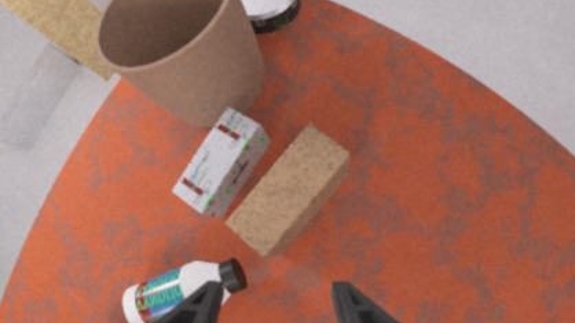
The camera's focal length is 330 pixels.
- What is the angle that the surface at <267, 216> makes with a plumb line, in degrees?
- about 90 deg
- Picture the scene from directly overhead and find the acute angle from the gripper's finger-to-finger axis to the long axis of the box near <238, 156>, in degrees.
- about 56 deg
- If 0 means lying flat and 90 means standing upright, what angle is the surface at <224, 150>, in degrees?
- about 0 deg
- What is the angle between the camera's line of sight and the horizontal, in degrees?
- about 73 deg
